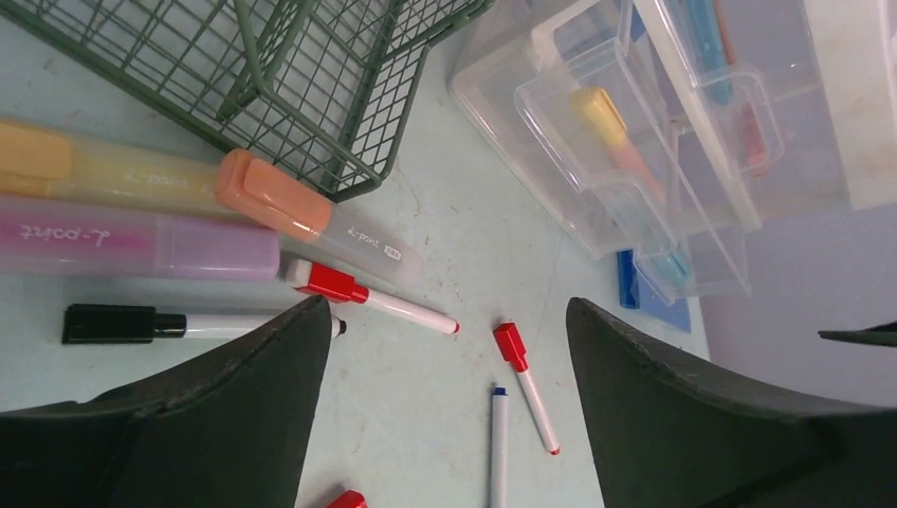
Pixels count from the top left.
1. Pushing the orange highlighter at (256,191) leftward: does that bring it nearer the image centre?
No.
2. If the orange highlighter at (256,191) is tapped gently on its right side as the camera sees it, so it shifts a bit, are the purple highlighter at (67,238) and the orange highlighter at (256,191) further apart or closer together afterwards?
Closer together.
